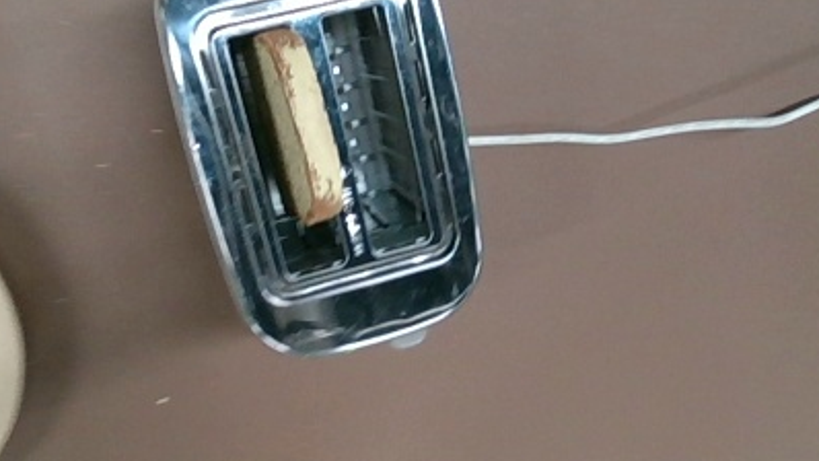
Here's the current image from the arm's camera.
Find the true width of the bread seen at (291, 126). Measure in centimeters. 3.2 centimeters
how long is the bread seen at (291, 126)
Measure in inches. 4.3 inches
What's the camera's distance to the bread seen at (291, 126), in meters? 0.431 meters
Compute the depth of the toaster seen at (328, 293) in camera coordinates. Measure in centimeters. 47.0 centimeters
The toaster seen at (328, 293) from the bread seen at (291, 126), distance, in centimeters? 10.2 centimeters
